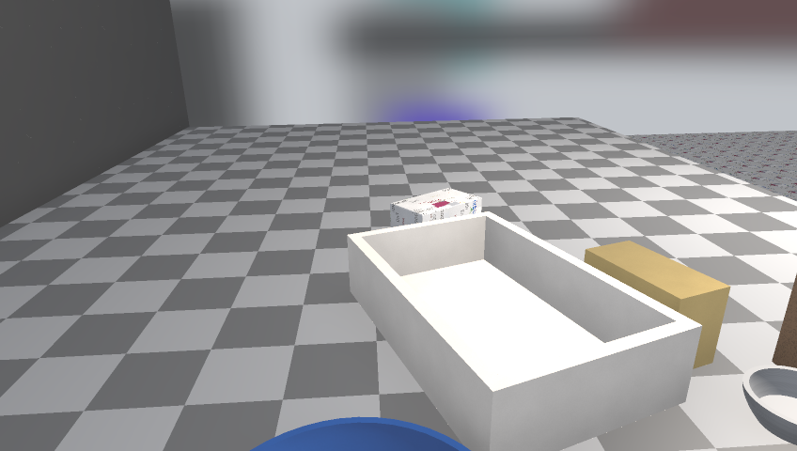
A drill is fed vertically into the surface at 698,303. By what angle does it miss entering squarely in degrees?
90 degrees
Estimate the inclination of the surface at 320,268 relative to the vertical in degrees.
90 degrees
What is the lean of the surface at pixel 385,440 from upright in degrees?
45 degrees
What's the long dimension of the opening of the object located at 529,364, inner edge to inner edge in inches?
7.6 inches
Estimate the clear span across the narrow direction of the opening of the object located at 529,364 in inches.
4.5 inches
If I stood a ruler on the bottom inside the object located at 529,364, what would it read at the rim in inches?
1.6 inches
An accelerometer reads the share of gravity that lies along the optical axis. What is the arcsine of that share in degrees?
20 degrees
